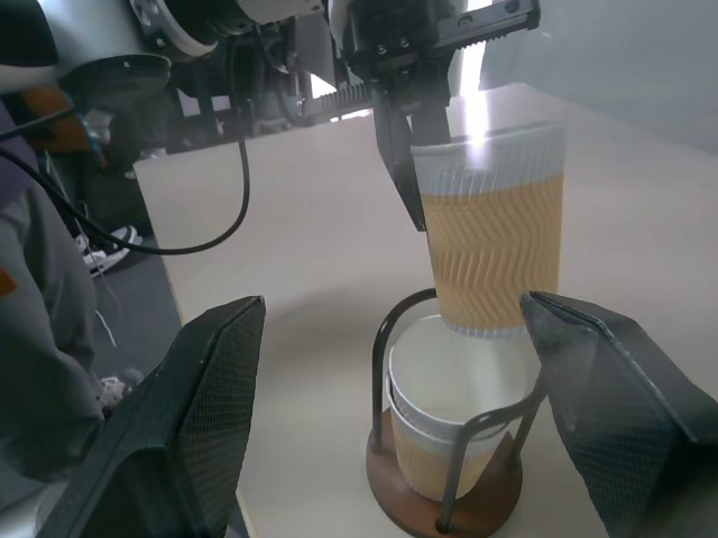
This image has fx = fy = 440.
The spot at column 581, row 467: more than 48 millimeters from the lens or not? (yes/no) Yes.
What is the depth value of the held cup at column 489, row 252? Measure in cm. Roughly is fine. 19 centimeters.
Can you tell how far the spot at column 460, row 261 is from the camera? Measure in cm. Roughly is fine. 19 centimeters.
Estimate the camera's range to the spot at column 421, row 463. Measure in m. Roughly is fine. 0.24 meters.
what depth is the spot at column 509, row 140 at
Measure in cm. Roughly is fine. 17 centimeters.
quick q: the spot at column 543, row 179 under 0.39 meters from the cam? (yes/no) Yes.
